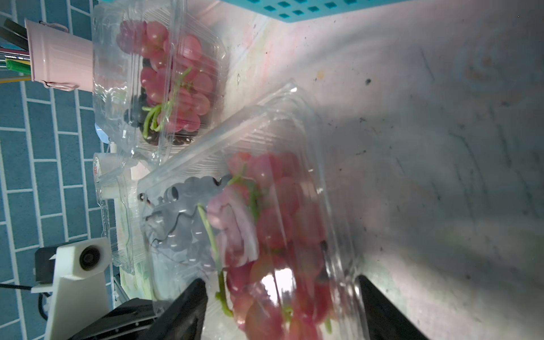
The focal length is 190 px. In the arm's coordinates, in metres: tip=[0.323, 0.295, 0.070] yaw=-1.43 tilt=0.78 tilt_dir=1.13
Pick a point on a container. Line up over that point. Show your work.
Container: at (157, 51)
Going straight down, the gripper lands at: (324, 245)
Offset right in the image ≈ -0.122 m
Offset up in the image ≈ 0.141 m
Image right, in the arm's axes = (cos(yaw), sin(yaw)) = (cos(-1.43), sin(-1.43)) = (0.140, -0.990)
Image up, in the arm's axes = (-sin(yaw), cos(yaw)) = (0.990, 0.140)
Move = offset right * image right + offset up * image up = -0.122 * (0.140, -0.990) + 0.141 * (0.990, 0.140) = (0.123, 0.141) m
Goal = tip + move = (0.323, 0.295) + (0.123, 0.141) = (0.446, 0.436) m
Distance to move = sqrt(0.123^2 + 0.141^2) = 0.187 m
Already lined up (within 0.02 m)? 0.187 >= 0.02, so no
